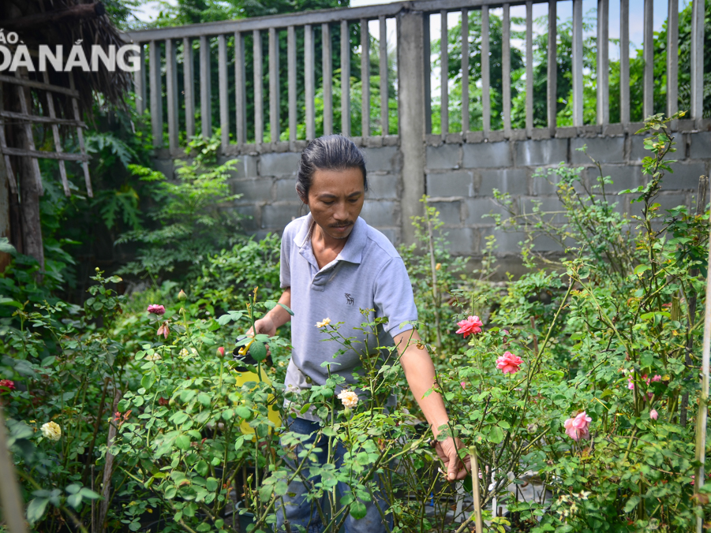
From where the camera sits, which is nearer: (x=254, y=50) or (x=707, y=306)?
(x=707, y=306)

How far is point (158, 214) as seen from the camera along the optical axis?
5216 millimetres

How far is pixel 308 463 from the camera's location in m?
1.76

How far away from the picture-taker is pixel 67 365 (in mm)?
2122

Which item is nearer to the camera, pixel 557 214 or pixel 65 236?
pixel 557 214

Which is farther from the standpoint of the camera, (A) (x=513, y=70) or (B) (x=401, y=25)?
(A) (x=513, y=70)

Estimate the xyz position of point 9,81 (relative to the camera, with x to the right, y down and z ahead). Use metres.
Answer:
(-2.18, -1.17, 3.36)

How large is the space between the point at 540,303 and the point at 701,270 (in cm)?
130

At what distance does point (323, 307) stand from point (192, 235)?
336 cm

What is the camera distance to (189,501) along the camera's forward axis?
145cm

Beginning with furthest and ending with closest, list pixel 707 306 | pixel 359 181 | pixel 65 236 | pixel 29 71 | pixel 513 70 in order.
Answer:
1. pixel 513 70
2. pixel 65 236
3. pixel 29 71
4. pixel 359 181
5. pixel 707 306

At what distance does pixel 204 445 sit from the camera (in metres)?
1.54

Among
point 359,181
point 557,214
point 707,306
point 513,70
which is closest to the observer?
point 707,306

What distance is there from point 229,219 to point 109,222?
1155mm

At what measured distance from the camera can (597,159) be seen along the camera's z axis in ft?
14.3

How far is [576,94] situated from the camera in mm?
4412

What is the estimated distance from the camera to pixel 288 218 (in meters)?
5.10

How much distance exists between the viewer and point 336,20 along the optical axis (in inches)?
192

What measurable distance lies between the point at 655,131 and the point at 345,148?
3.34 feet

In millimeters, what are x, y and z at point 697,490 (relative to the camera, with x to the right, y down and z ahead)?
(782, 514, 1234)

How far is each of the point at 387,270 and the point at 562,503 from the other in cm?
92

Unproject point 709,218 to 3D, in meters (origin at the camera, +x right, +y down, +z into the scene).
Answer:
(1.01, -0.14, 1.53)

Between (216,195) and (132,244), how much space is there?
1.04 meters
